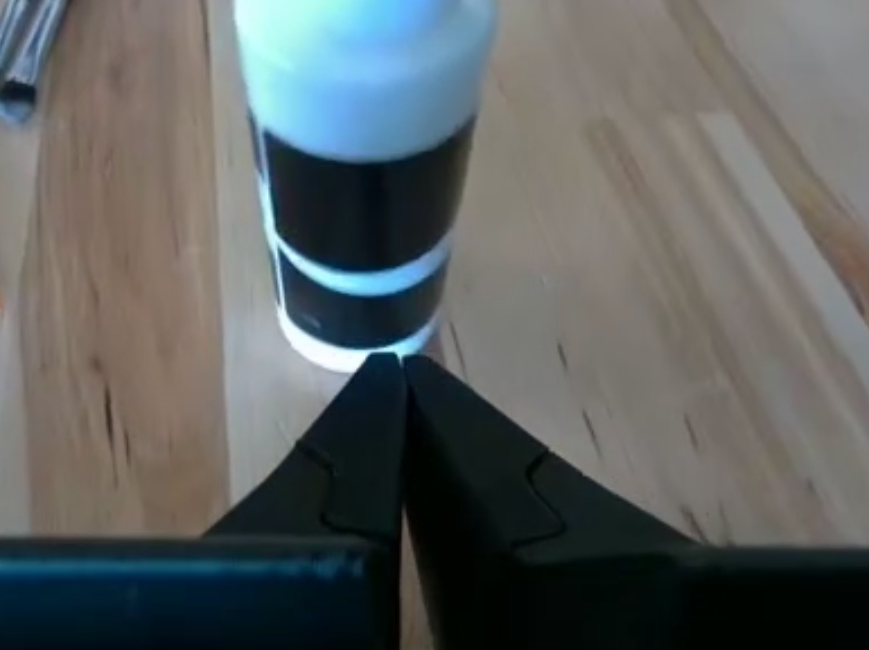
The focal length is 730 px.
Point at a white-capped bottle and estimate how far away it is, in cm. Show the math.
Position in the image: (360, 111)
Endpoints: (249, 117), (477, 117)
Size in the image = 477 - 249 = 228 px
True size ≈ 3.0 cm
Distance = focal length × true size / size in the image = 730 × 3.0 / 228 = 9.6 cm
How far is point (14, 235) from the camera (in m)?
0.167
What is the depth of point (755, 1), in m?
0.214
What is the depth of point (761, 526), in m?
0.127
